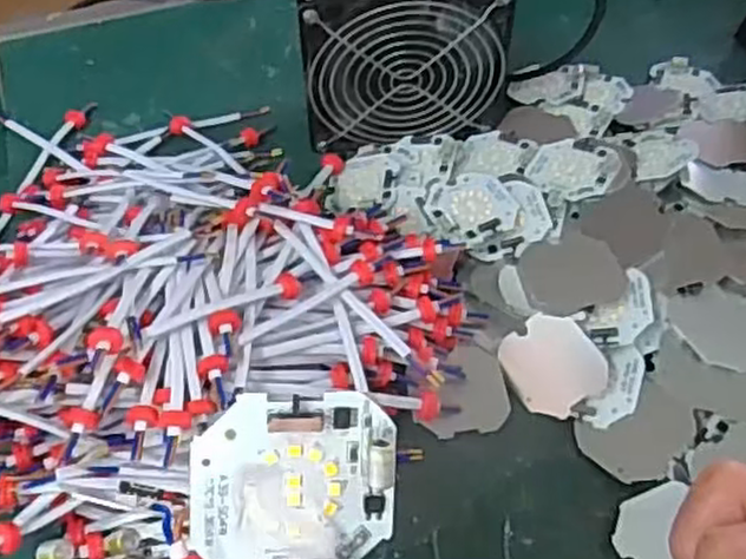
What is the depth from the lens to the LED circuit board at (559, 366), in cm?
41.0
